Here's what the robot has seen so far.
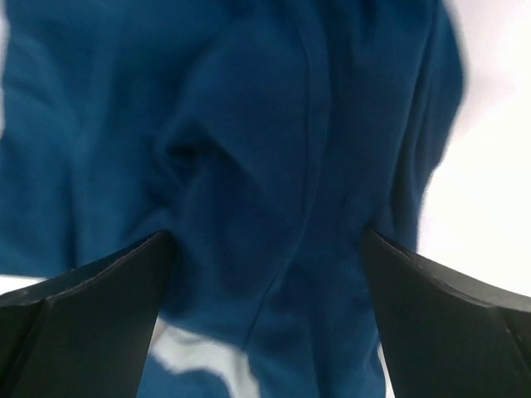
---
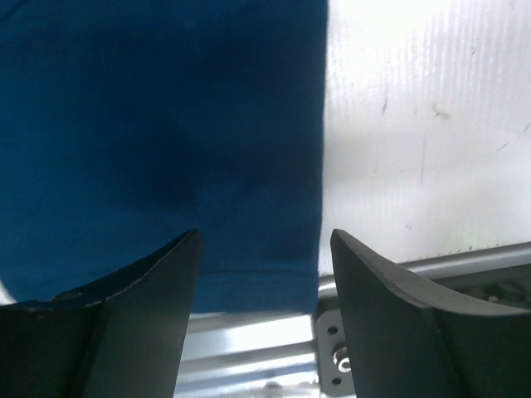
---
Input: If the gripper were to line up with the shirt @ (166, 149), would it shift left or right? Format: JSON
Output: {"estimate": "left"}
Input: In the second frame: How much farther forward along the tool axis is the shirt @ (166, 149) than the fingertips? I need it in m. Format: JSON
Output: {"estimate_m": 0.034}
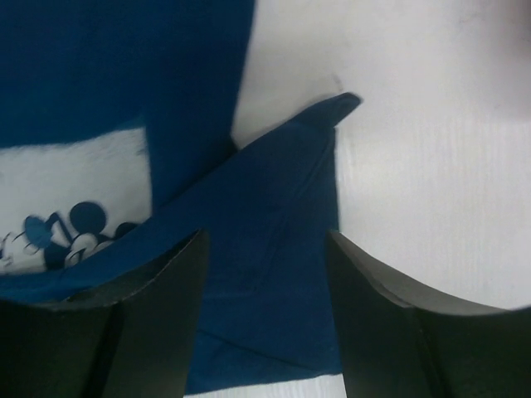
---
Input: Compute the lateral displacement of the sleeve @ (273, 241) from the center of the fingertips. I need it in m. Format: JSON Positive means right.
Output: {"right_m": 0.007}
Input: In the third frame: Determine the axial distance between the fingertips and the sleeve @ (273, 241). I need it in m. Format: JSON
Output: {"estimate_m": 0.040}
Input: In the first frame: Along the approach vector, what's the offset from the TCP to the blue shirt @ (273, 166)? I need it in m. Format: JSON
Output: {"estimate_m": 0.018}
